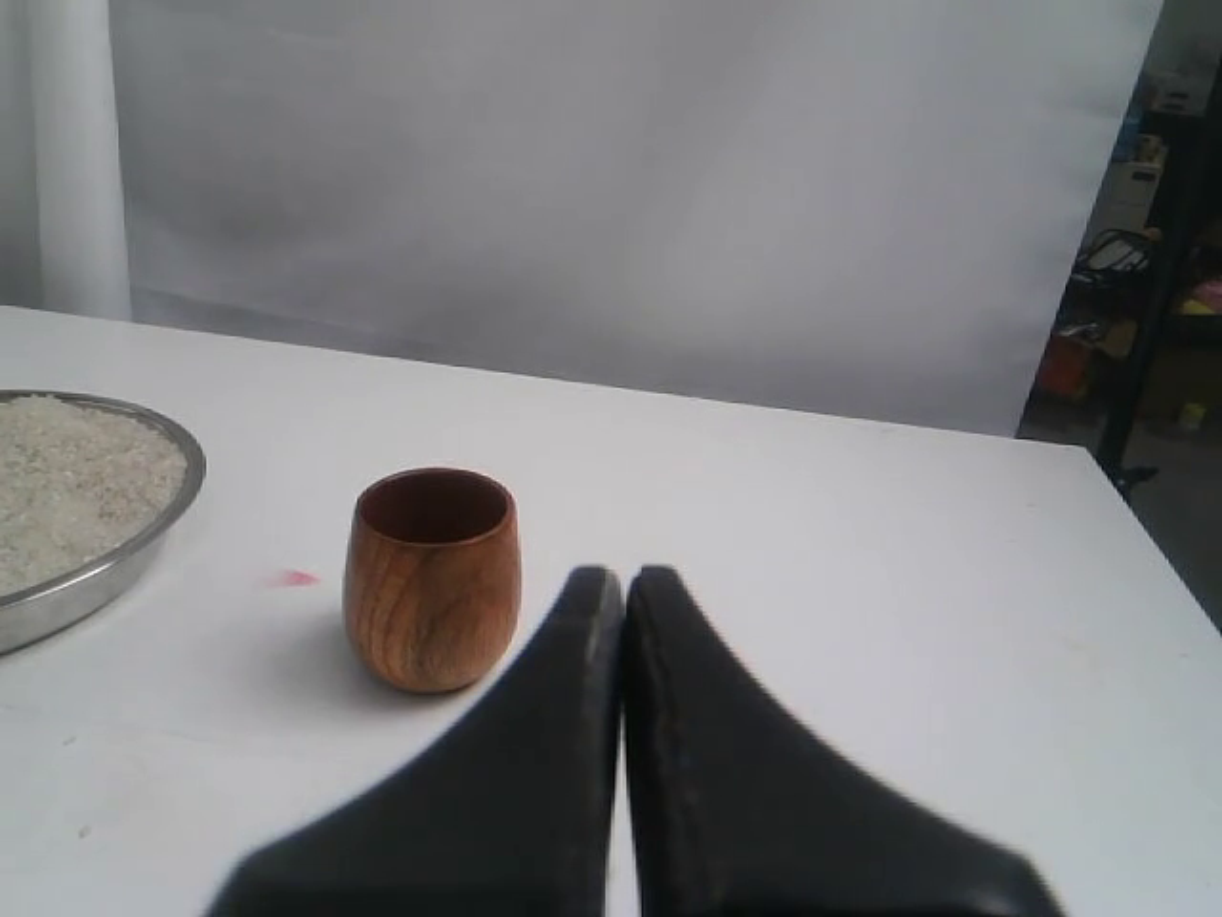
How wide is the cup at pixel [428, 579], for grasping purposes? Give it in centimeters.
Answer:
7.1
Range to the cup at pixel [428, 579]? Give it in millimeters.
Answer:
362
